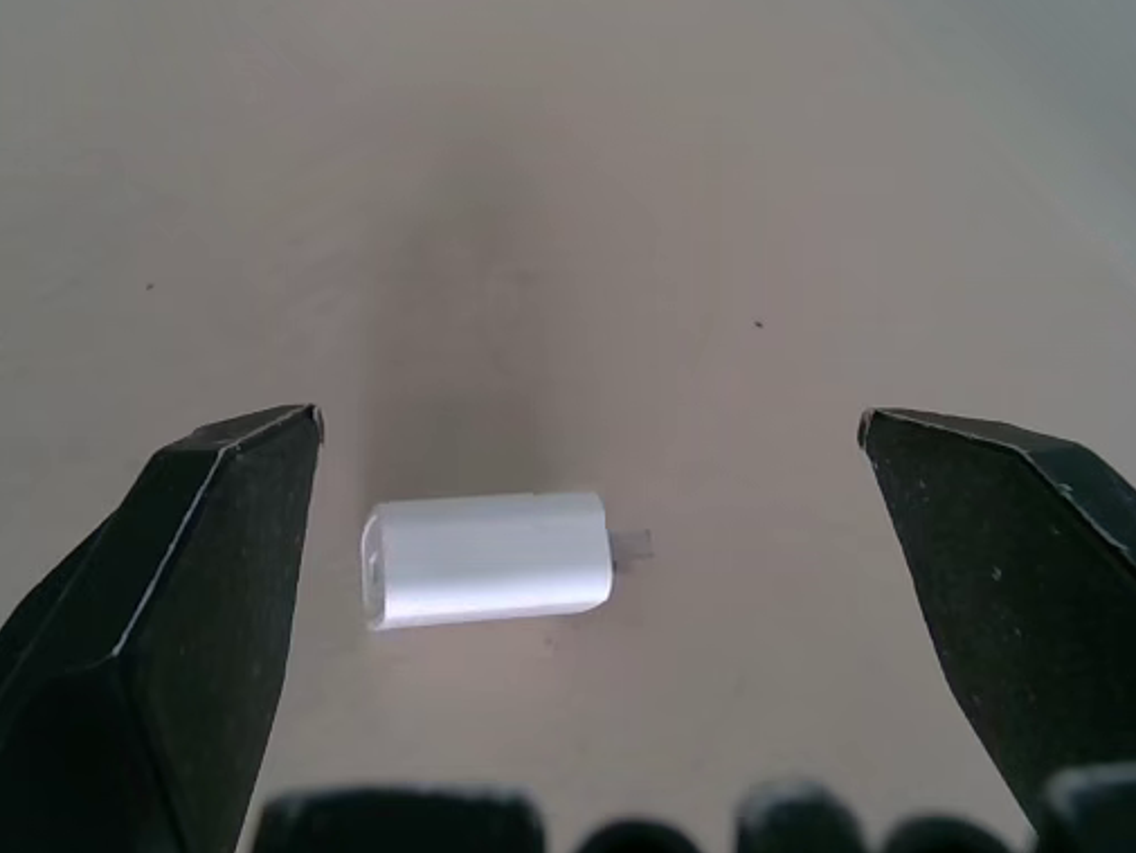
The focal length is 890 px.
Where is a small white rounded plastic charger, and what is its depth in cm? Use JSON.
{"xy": [487, 559], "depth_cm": 18.1}
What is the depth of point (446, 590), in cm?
17.7
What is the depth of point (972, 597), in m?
0.081
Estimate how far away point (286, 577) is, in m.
0.092
